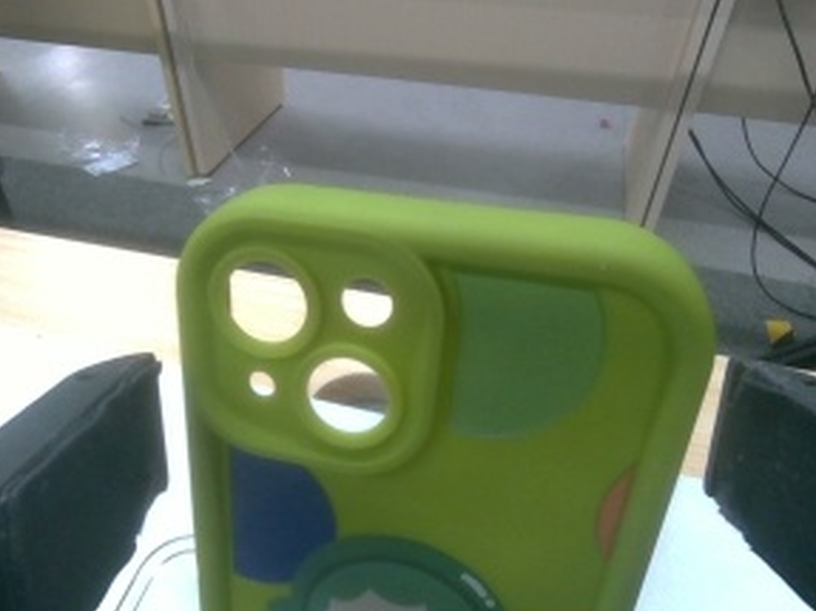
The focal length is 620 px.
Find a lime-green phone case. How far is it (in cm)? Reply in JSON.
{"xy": [430, 507], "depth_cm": 10.0}
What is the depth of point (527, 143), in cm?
193.4
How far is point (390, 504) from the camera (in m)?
0.101
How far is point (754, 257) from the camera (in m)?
1.499
